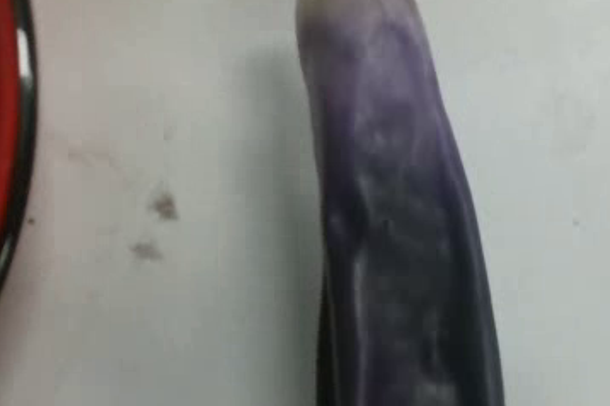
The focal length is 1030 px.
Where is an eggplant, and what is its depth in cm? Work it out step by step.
Pixel: (418, 381)
Edge pixels: (327, 303), (488, 288)
Apparent size = √((488 − 327)² + (303 − 288)²) = 162 px
True size ≈ 2.6 cm
Depth = focal length × true size ÷ apparent size = 1030 × 2.6 ÷ 162 = 16.5 cm
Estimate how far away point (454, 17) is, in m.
0.25
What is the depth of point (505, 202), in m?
0.24
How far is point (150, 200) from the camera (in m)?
0.25
